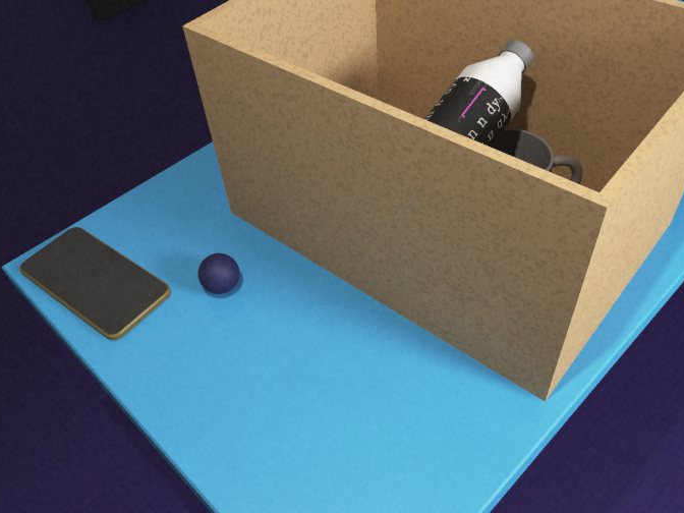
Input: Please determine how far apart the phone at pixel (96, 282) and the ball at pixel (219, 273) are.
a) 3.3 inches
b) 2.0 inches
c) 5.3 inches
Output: c
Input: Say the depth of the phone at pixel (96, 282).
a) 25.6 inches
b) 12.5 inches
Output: a
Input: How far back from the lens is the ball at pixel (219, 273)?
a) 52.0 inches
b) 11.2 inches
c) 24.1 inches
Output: c
